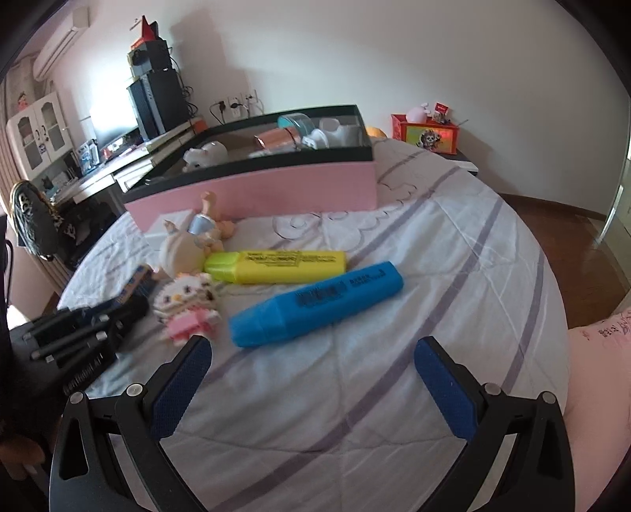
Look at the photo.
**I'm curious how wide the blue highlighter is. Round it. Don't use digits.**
one inch

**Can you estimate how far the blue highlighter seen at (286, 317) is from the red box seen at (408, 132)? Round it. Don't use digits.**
forty-eight inches

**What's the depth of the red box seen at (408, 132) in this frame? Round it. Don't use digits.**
thirty-nine inches

